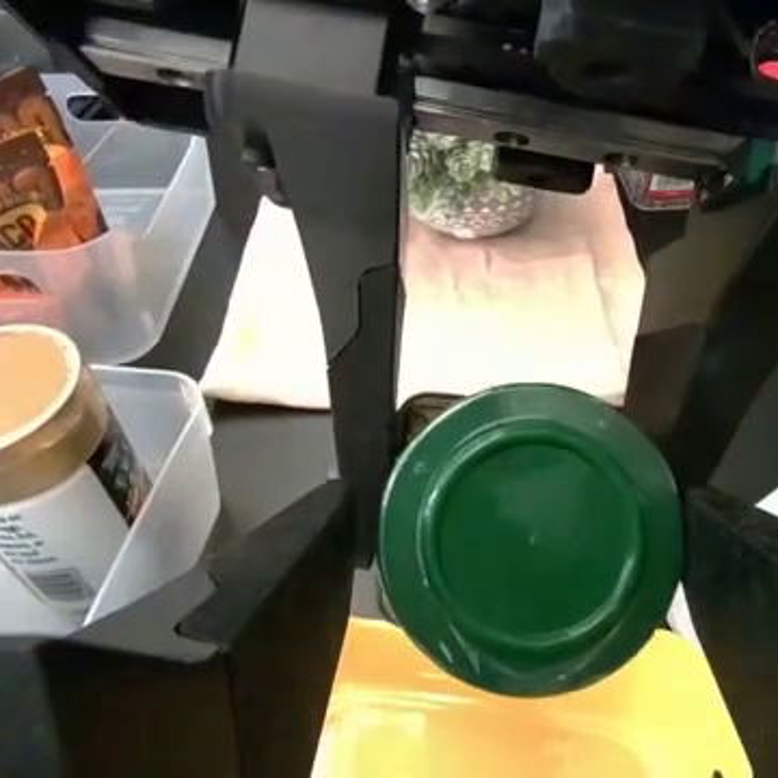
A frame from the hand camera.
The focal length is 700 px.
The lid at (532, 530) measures 4 centimetres across.
